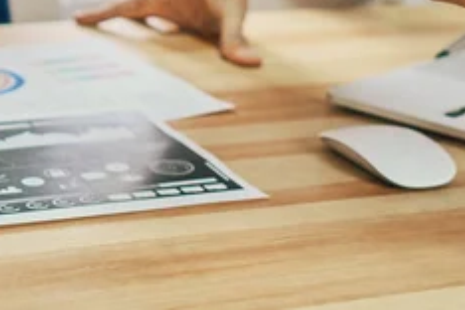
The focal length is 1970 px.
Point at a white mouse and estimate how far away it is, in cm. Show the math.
Position in the image: (394, 154)
Edges: (320, 134), (454, 173)
Span in the image = √((454 - 320)² + (173 - 134)²) = 140 px
Physical span ≈ 9.5 cm
Depth = focal length × physical span / span in the image = 1970 × 9.5 / 140 = 133.7 cm
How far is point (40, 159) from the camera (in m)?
1.31
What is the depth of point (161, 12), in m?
1.74
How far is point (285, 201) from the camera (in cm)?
128.1
